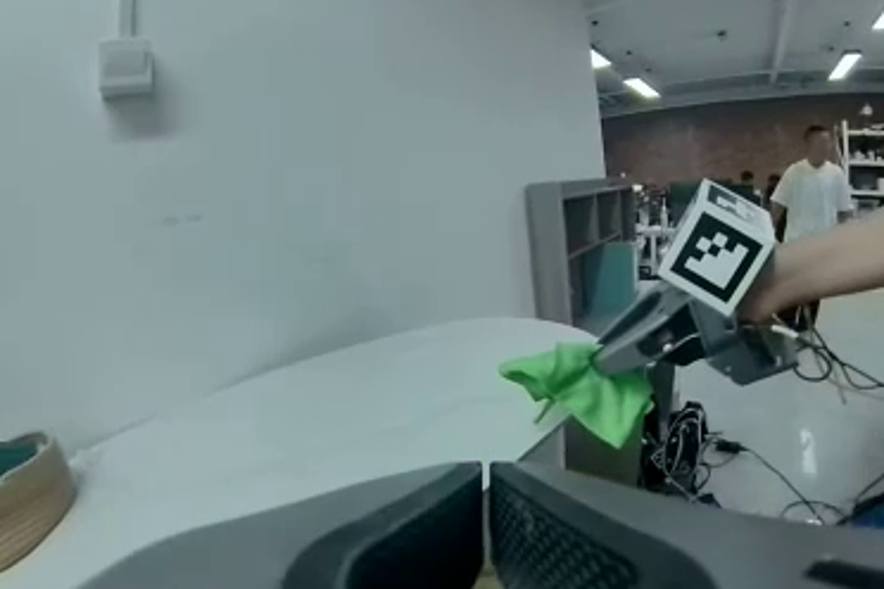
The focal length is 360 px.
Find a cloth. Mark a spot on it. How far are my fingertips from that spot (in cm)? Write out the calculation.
Where the fingertips would meet: at (501, 445), depth ~ 11.0 cm
Cloth: at (583, 388), depth ~ 34.1 cm
Forward = object depth - fingertip depth = 34.1 - 11.0 = 23.1 cm
Right of the fingertips ~ 9.8 cm
Down from the fingertips ~ 5.4 cm
Total distance = sqrt(forward**2 + right**2 + down**2) = sqrt(23.1**2 + 9.8**2 + 5.4**2) = 25.7 cm
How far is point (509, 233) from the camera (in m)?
1.236
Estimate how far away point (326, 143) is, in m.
0.712
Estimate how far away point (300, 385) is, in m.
0.572
